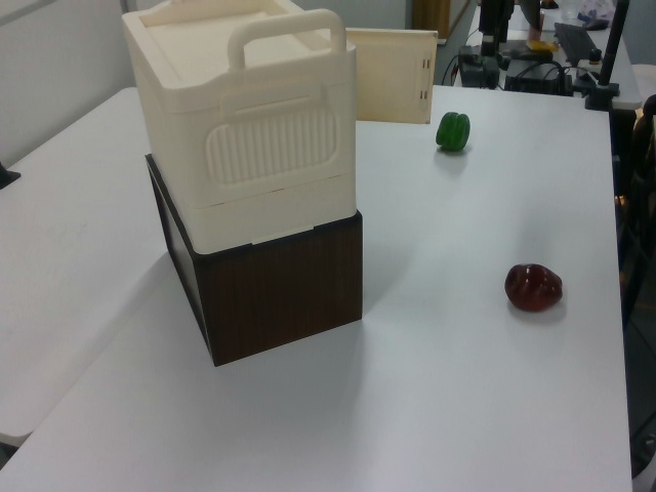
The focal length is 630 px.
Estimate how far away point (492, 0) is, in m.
1.014
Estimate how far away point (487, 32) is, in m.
1.040
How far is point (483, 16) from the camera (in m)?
1.030
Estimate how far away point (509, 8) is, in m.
1.098
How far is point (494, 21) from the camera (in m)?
1.025
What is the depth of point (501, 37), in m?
1.145
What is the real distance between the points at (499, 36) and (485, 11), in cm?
13.3
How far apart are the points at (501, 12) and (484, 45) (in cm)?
5.8
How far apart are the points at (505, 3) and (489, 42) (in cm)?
6.7
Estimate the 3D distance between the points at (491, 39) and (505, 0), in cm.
6.7
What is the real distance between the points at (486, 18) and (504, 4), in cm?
3.7
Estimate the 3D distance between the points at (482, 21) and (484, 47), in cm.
5.1
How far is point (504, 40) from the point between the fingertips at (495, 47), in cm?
4.3
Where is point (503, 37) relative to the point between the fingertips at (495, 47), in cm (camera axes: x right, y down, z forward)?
2.2, -2.7, 2.6
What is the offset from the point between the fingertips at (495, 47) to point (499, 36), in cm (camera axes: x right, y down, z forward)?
1.5, -3.0, 2.8
